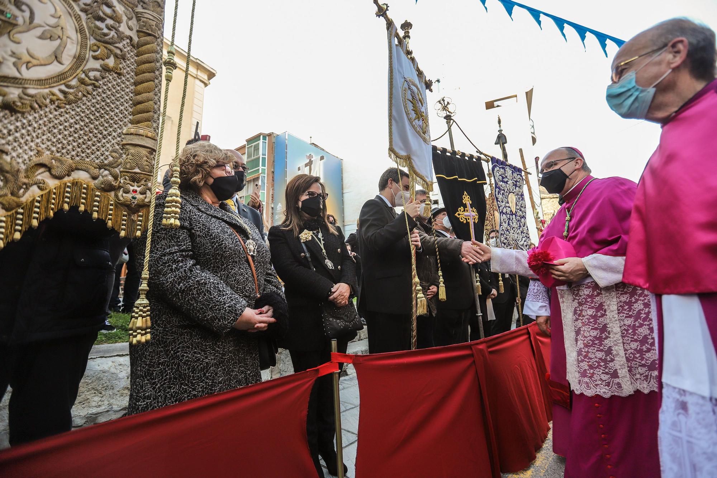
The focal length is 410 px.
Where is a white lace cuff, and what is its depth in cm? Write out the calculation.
Location: (509, 262)
Edges: (490, 255), (537, 276)
Span in the image = √((537 − 490)² + (276 − 255)²) = 51 px
Actual span ≈ 24.6 cm
Depth = focal length × actual span ÷ span in the image = 410 × 24.6 ÷ 51 = 197.8 cm
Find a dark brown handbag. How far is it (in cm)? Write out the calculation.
Location: (336, 313)
Edges: (301, 242), (347, 333)
Span in the image = √((347 − 301)² + (333 − 242)²) = 102 px
Actual span ≈ 47.3 cm
Depth = focal length × actual span ÷ span in the image = 410 × 47.3 ÷ 102 = 190.1 cm
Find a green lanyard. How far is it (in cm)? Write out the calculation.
Location: (573, 207)
Edges: (563, 236), (593, 177)
Span in the image = √((593 − 563)² + (236 − 177)²) = 66 px
Actual span ≈ 31.9 cm
Depth = focal length × actual span ÷ span in the image = 410 × 31.9 ÷ 66 = 198.2 cm
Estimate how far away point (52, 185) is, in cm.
108.0
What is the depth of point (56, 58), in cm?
110.0
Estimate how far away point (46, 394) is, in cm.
131.9
